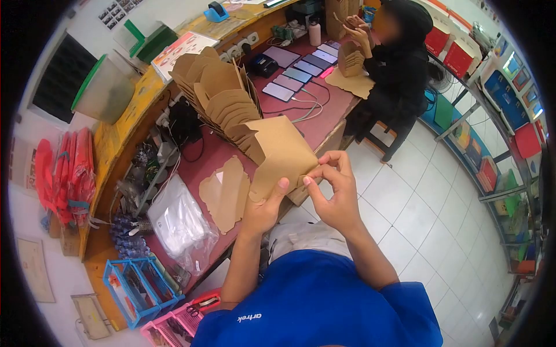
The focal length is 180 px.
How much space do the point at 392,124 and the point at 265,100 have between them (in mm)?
776

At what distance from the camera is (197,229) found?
2.290 feet

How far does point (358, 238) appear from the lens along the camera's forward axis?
273mm

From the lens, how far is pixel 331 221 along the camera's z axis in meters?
0.272

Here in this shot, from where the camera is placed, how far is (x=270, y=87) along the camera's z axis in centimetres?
82.3

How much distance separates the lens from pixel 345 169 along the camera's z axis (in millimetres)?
279

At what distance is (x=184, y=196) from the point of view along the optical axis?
73.3 centimetres

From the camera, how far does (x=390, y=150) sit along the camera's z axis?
119.6 cm

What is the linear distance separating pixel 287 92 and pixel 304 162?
653 mm

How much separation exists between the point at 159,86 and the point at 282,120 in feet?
1.487

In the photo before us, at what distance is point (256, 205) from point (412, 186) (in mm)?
1552

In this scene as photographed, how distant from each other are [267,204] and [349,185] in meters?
0.133

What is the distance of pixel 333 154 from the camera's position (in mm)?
289

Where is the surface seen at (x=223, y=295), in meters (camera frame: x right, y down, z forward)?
(-0.140, 0.271, 0.346)

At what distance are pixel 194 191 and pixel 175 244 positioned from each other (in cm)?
28.1

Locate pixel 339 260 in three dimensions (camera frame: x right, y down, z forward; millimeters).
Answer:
(138, 187, 382)

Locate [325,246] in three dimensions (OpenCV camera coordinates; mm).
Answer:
(124, 178, 467)

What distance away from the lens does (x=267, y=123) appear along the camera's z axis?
0.280 m
